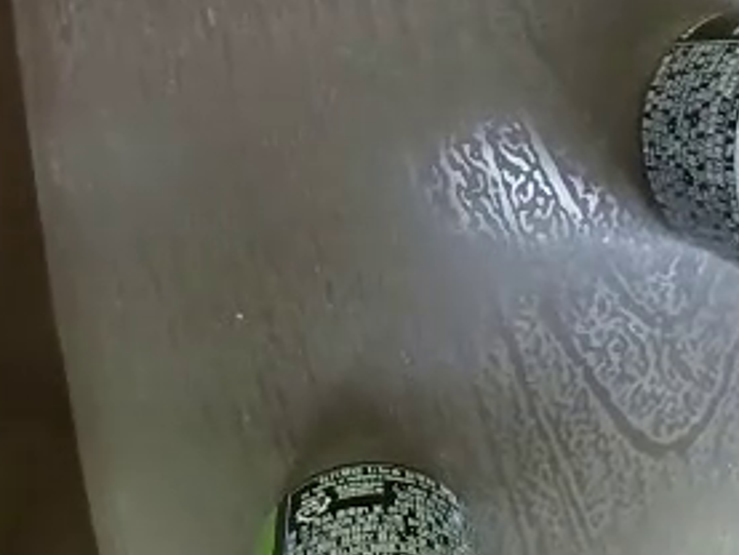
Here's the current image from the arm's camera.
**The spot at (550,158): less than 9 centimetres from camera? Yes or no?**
no

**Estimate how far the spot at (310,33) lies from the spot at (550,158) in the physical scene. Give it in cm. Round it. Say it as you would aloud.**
six centimetres

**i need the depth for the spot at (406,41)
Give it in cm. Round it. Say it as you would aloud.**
nineteen centimetres

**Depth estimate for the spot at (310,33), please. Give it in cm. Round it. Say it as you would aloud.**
nineteen centimetres

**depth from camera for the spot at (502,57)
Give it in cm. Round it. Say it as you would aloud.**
nineteen centimetres

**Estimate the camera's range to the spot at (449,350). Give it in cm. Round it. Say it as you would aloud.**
twenty-one centimetres

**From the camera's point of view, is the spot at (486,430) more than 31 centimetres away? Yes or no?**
no

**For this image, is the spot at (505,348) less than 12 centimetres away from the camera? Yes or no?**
no

